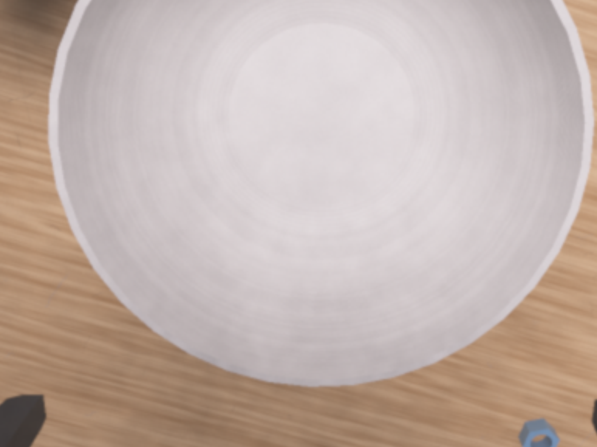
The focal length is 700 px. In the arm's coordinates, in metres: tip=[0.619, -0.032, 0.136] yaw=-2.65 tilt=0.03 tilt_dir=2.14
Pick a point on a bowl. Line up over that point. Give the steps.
Bowl: at (320, 121)
Where the gripper would land: (321, 109)
Gap right in the picture ~ -0.001 m
Gap up in the picture ~ -0.005 m
Picture right, in the arm's axes = (cos(yaw), sin(yaw)) = (cos(-2.65), sin(-2.65)) = (-0.882, -0.472)
Picture up, in the arm's axes = (-sin(yaw), cos(yaw)) = (0.472, -0.882)
Move = gap right * picture right + gap up * picture up = -0.001 * (-0.882, -0.472) + (-0.005) * (0.472, -0.882) = (-0.001, 0.005) m
Target = tip + move = (0.619, -0.032) + (-0.001, 0.005) = (0.618, -0.027) m
Length of the move = sqrt((-0.001)**2 + 0.005**2) = 0.005 m
Already lined up (within 0.02 m)? 0.005 < 0.02, so yes
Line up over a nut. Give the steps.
Nut: at (545, 443)
Where the gripper would land: (321, 109)
Gap right in the picture ~ 0.114 m
Gap up in the picture ~ -0.169 m
Picture right, in the arm's axes = (cos(yaw), sin(yaw)) = (cos(-2.65), sin(-2.65)) = (-0.882, -0.472)
Picture up, in the arm's axes = (-sin(yaw), cos(yaw)) = (0.472, -0.882)
Move = gap right * picture right + gap up * picture up = 0.114 * (-0.882, -0.472) + (-0.169) * (0.472, -0.882) = (-0.180, 0.095) m
Target = tip + move = (0.619, -0.032) + (-0.180, 0.095) = (0.439, 0.063) m
Length of the move = sqrt((-0.180)**2 + 0.095**2) = 0.204 m
Already lined up (within 0.02 m)? 0.204 >= 0.02, so no
